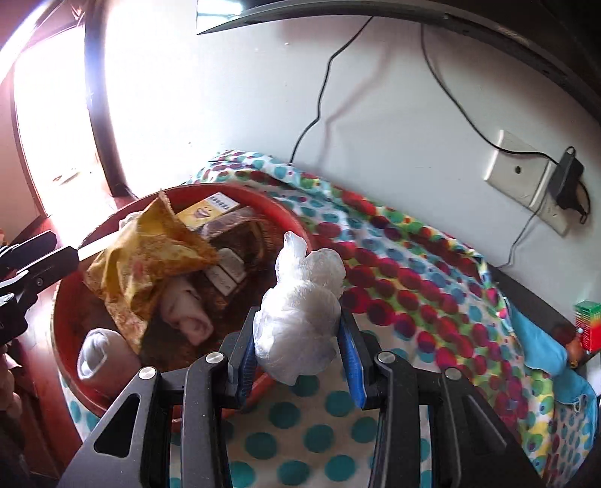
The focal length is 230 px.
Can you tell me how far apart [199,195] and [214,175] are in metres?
0.07

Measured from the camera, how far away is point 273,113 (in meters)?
0.39

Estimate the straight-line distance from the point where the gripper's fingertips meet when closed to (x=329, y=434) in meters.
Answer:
0.11

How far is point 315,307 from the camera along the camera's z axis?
0.10 metres

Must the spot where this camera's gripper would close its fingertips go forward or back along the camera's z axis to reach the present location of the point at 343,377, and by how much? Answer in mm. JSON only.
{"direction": "forward", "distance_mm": 48}

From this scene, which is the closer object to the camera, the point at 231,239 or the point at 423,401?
the point at 423,401

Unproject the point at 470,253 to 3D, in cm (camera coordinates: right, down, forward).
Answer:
(22.9, -0.3, 25.0)

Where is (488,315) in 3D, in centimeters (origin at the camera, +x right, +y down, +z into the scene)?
(24.9, 7.9, 22.1)

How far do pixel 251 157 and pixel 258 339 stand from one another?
384 mm

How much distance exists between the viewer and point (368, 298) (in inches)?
9.40

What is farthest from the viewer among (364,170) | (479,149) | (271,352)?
(364,170)

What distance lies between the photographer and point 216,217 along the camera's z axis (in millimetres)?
258

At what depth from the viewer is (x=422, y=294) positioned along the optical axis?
244mm

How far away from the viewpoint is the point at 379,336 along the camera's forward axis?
207mm

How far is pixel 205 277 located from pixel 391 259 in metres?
0.22

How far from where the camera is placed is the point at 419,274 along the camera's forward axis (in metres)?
0.27

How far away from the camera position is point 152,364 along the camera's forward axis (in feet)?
0.54

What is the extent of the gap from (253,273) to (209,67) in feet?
1.78

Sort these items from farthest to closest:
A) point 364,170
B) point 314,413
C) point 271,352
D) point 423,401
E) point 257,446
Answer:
point 364,170 > point 314,413 > point 257,446 > point 271,352 > point 423,401

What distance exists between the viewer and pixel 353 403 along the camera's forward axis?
160mm

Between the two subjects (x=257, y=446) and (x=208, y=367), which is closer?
(x=208, y=367)

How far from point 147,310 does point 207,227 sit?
10.9 centimetres

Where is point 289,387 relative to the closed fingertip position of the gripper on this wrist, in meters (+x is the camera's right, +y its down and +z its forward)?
(-0.010, 0.073, 0.040)

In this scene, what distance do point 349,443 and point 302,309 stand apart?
0.453ft

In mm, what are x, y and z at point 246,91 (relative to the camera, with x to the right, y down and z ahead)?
(-113, -350, 392)

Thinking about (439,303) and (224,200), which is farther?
(224,200)

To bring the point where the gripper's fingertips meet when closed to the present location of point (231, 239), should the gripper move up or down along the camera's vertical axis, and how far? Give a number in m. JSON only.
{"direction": "up", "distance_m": 0.053}
